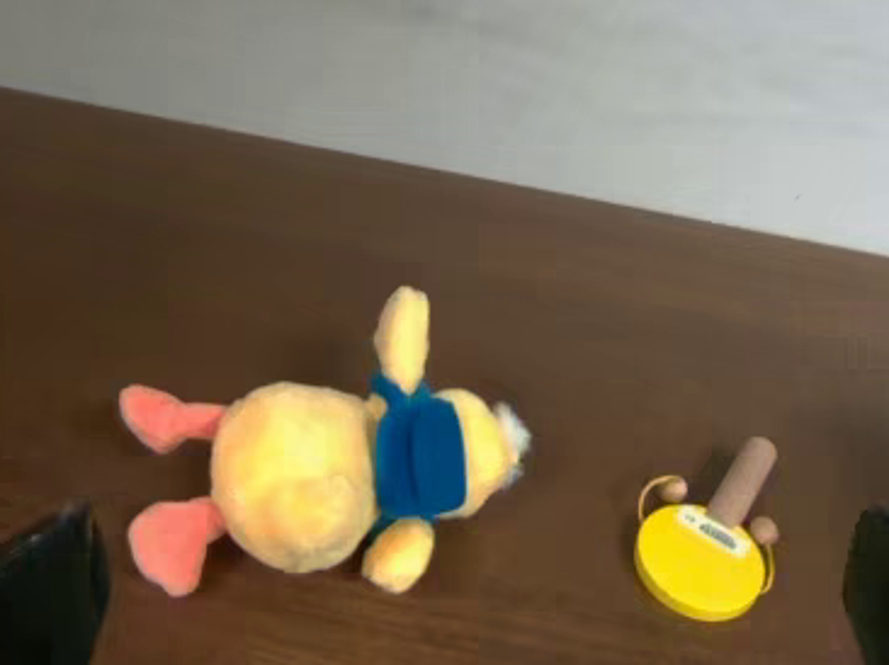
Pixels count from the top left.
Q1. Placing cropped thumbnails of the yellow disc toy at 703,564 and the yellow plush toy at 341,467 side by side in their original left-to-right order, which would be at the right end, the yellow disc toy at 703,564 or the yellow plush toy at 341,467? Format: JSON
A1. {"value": "the yellow disc toy"}

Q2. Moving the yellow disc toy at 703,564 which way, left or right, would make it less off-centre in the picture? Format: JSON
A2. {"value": "left"}

